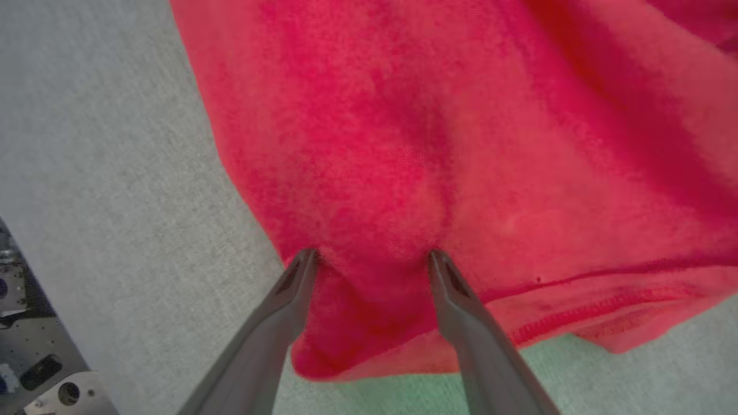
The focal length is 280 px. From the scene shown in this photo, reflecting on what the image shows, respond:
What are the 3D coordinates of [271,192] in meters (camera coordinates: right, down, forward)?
(-0.036, -0.005, 0.106)

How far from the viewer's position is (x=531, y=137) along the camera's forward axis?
99 mm

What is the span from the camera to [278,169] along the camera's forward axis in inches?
4.12

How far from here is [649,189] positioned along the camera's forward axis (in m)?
0.097

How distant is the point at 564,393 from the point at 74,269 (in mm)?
210

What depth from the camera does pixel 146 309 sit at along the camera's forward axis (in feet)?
0.360

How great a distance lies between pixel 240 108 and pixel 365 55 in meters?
0.050

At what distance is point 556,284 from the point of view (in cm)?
10.1

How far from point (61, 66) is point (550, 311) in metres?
0.217

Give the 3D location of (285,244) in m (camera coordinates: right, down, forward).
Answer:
(-0.031, 0.014, 0.108)

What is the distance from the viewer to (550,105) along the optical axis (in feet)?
0.321

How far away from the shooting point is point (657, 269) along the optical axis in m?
0.099

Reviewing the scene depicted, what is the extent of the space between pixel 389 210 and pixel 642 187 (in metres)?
0.091

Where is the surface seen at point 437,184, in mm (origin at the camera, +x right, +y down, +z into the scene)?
(25, -8, 102)

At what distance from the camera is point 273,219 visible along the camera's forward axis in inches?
4.22

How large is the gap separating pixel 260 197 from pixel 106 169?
0.211ft

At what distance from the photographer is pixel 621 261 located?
0.100 meters

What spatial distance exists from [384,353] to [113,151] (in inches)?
5.15
